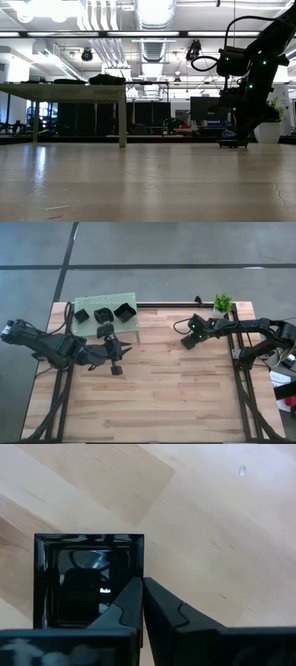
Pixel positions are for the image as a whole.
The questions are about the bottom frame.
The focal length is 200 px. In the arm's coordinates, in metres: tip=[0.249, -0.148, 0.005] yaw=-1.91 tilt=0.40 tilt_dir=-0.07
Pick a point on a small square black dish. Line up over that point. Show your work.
Small square black dish: pixel (85, 583)
Going straight down, the gripper lands at: (147, 584)
Gap right in the image ~ -0.036 m
Gap up in the image ~ 0.001 m
Image right, in the arm's axes = (cos(yaw), sin(yaw)) = (cos(-1.91), sin(-1.91)) = (-0.333, -0.943)
Image up, in the arm's axes = (-sin(yaw), cos(yaw)) = (0.943, -0.333)
Move = gap right * image right + gap up * image up = -0.036 * (-0.333, -0.943) + 0.001 * (0.943, -0.333) = (0.013, 0.034) m
New position = tip + move = (0.249, -0.148) + (0.013, 0.034) = (0.262, -0.114) m
Distance to move = sqrt(0.013**2 + 0.034**2) = 0.036 m
Lined up before moving (within 0.02 m)? 0.036 >= 0.02, so no
